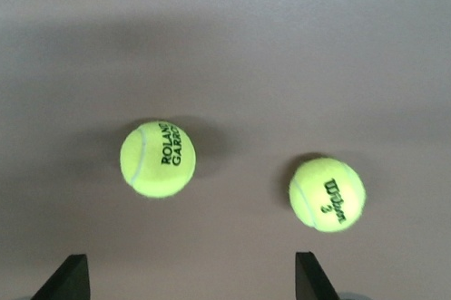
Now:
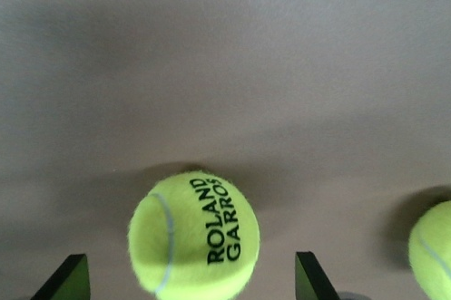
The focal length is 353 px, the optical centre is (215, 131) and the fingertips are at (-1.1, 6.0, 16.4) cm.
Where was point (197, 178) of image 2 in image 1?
[163, 123]
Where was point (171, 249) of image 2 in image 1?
[142, 155]
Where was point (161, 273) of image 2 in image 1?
[137, 167]
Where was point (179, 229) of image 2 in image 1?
[149, 144]
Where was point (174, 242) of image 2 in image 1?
[145, 150]
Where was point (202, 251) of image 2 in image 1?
[159, 156]
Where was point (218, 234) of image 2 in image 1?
[168, 149]
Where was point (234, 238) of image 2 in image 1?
[177, 153]
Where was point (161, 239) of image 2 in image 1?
[137, 149]
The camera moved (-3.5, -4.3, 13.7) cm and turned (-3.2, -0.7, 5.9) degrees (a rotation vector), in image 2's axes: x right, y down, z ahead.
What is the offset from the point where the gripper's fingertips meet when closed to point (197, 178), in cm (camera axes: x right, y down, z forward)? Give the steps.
In image 1: (163, 123)
Lens distortion: small
With the camera's turn undone = (163, 123) rotated by (3.2, 0.7, -5.9) degrees = (166, 108)
Shift in y = 108 - 178 = -70 px
Pixels from centre = 108 - 131 = -23 px
Depth = (focal length * move down - pixels from centre * move ahead) / shift = (353 * (-4.3) - (-23) * 13.7) / (-70) = (-1517.9 - (-315.1)) / (-70) = -1202.8 / (-70) = 17.2 cm
Right of the camera = (x - centre x) * depth / focal length = (197 - 215) * 17.2 / 353 = -0.9 cm
Down from the camera = (y - centre y) * depth / focal length = (178 - 131) * 17.2 / 353 = 2.3 cm
From the fingertips = (right, down, depth) - fingertips = (-0.9, 2.3, 17.2) - (-1.1, 6.0, 16.4) = (0.2, -3.7, 0.8) cm
Between the fingers? no
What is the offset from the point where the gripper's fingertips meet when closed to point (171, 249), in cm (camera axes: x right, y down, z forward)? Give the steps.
In image 1: (142, 155)
Lens distortion: small
With the camera's turn undone = (142, 155) rotated by (3.2, 0.7, -5.9) degrees = (149, 142)
Shift in y = 142 - 249 = -107 px
Pixels from centre = 142 - 131 = 11 px
Depth = (focal length * move down - pixels from centre * move ahead) / shift = (353 * (-4.3) - 11 * 13.7) / (-107) = (-1517.9 - 150.7) / (-107) = -1668.6 / (-107) = 15.6 cm
Right of the camera = (x - centre x) * depth / focal length = (171 - 215) * 15.6 / 353 = -1.9 cm
Down from the camera = (y - centre y) * depth / focal length = (249 - 131) * 15.6 / 353 = 5.2 cm
From the fingertips = (right, down, depth) - fingertips = (-1.9, 5.2, 15.6) - (-1.1, 6.0, 16.4) = (-0.8, -0.8, -0.8) cm
Between the fingers? yes
